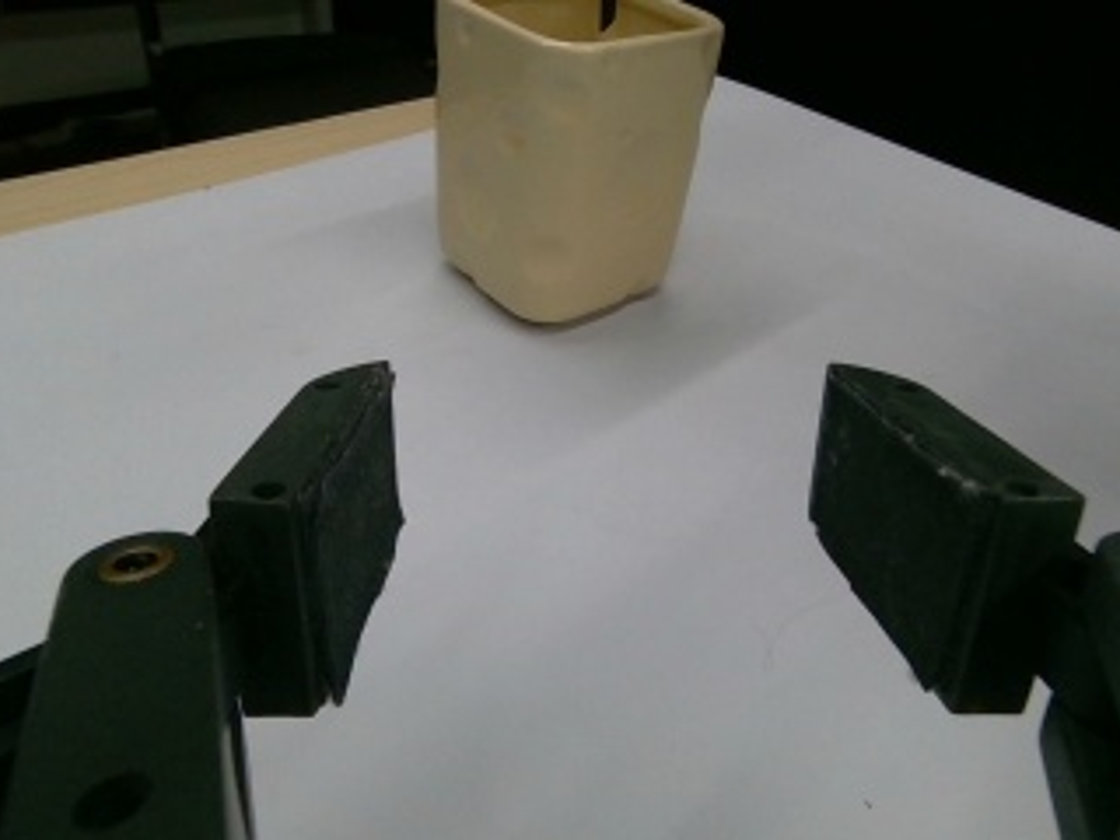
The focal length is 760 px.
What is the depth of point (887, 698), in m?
0.198
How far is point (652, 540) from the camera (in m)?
0.230
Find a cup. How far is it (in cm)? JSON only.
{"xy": [575, 96], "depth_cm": 23.8}
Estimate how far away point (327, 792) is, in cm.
16.8
